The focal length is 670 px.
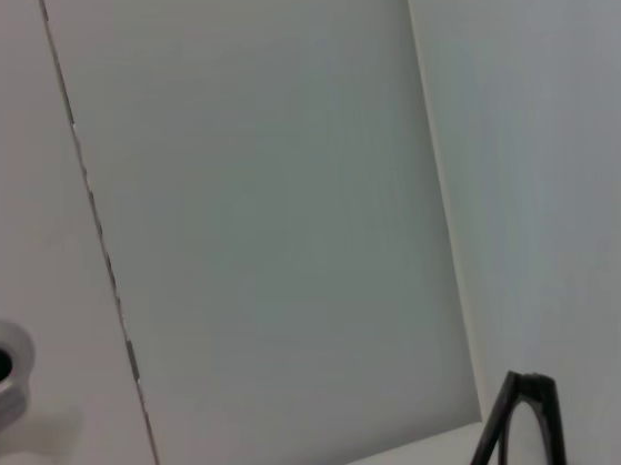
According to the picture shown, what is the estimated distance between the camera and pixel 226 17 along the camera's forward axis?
686 mm

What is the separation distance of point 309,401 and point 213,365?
12.1cm

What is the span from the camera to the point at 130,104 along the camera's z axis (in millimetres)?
669

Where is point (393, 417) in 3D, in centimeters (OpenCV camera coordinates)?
(10.0, 22.3, 80.7)

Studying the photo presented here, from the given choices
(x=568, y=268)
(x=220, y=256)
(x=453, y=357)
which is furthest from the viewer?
(x=453, y=357)

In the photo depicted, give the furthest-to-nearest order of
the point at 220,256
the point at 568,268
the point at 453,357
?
the point at 453,357, the point at 220,256, the point at 568,268

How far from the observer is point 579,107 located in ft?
1.738

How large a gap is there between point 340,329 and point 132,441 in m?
0.251

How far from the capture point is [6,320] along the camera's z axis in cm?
66.2

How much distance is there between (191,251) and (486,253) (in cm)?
32.2

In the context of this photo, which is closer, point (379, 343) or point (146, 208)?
point (146, 208)

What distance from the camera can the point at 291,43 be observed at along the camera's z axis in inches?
27.91

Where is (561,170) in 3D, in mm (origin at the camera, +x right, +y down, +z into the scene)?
(216, -54, 574)

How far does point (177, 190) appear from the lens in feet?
2.271

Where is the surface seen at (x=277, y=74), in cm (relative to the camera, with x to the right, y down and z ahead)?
(-3.5, -16.5, 70.7)

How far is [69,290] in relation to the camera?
0.677 metres

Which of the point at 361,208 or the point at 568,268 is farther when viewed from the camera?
the point at 361,208

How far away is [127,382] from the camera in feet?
2.314

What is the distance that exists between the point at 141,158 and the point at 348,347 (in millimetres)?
313

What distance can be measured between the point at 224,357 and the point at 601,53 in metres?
0.474

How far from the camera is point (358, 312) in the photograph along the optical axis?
0.775 m

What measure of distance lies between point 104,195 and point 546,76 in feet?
1.396

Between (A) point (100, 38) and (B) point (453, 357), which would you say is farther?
(B) point (453, 357)
